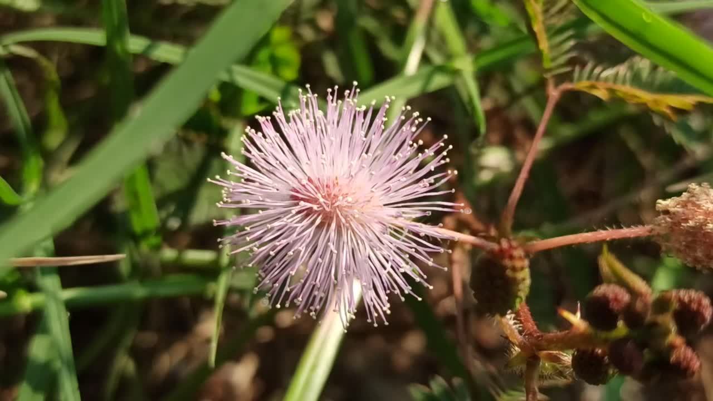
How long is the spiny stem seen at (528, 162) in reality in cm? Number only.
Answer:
1.4
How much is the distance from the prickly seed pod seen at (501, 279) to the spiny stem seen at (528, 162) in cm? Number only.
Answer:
1.1
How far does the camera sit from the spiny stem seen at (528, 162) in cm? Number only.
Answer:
8.3
